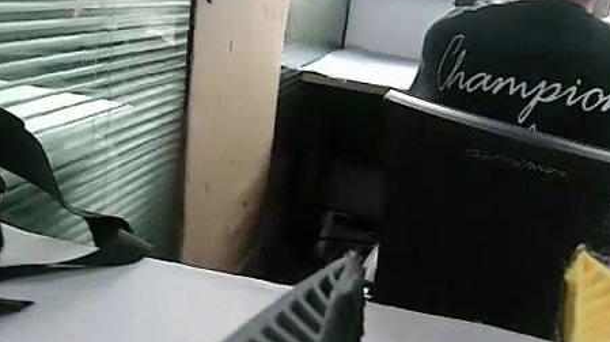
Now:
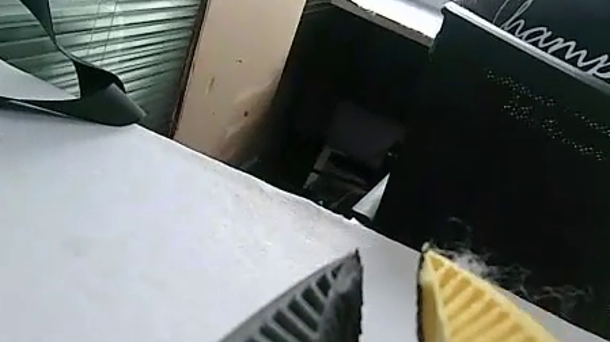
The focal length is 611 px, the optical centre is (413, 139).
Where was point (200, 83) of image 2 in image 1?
[196, 190]
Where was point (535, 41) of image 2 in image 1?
[479, 86]
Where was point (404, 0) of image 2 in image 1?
[370, 58]
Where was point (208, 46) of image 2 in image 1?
[197, 156]
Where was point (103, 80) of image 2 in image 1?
[112, 227]
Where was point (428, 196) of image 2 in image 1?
[413, 254]
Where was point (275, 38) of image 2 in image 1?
[257, 127]
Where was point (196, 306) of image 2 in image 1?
out of view
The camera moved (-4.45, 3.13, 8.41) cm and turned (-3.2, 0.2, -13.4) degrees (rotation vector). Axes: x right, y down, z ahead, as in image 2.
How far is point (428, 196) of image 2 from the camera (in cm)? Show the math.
Match in image 1: (413, 254)
Lens distortion: small
Corrected for the turn = (413, 254) rotated by (3.2, -0.2, 13.4) degrees = (388, 216)
Disparity in x = 388 - 428 = -40 px
Pixels from centre = 388 - 413 = -25 px
Depth = (focal length * move right - pixels from centre * move ahead) / disparity = (611 * (-4.45) - (-25) * 8.41) / (-40) = (-2718.95 - (-210.25)) / (-40) = -2508.7 / (-40) = 62.7 cm
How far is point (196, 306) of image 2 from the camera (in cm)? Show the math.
Match in image 1: out of view, so can't triangulate
Depth by eye ~ 36.3 cm
